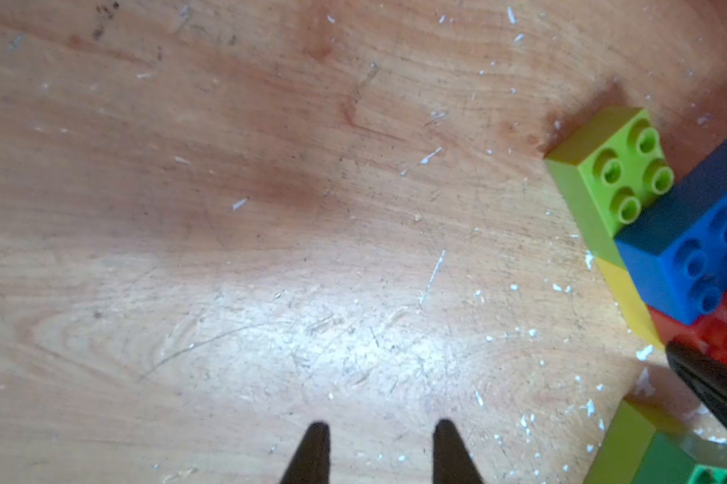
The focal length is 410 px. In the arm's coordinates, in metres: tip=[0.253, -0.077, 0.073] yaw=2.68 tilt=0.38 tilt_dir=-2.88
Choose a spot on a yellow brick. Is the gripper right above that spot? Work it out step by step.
Yellow brick: at (624, 294)
Where the gripper would land: (333, 324)
Error right in the image ~ 0.121 m
Error up in the image ~ 0.001 m
Image right, in the arm's axes = (cos(yaw), sin(yaw)) = (cos(2.68), sin(2.68)) = (-0.895, 0.445)
Image up, in the arm's axes = (-sin(yaw), cos(yaw)) = (-0.445, -0.895)
Move = error right * image right + error up * image up = 0.121 * (-0.895, 0.445) + 0.001 * (-0.445, -0.895) = (-0.109, 0.053) m
New position = tip + move = (0.253, -0.077) + (-0.109, 0.053) = (0.144, -0.024) m
Distance to move = sqrt((-0.109)**2 + 0.053**2) = 0.121 m
Lined up (within 0.02 m)? 0.121 >= 0.02, so no
